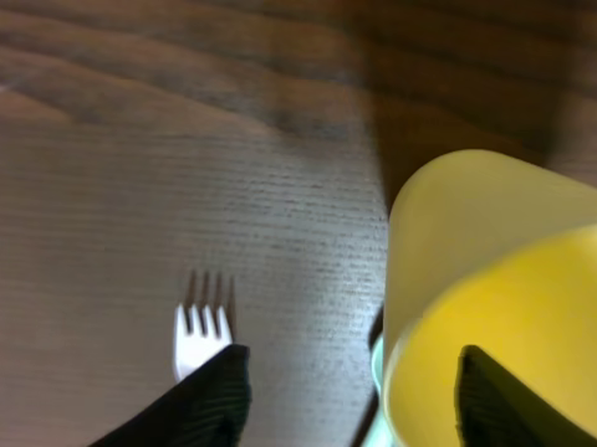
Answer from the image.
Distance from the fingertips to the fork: 107 mm.
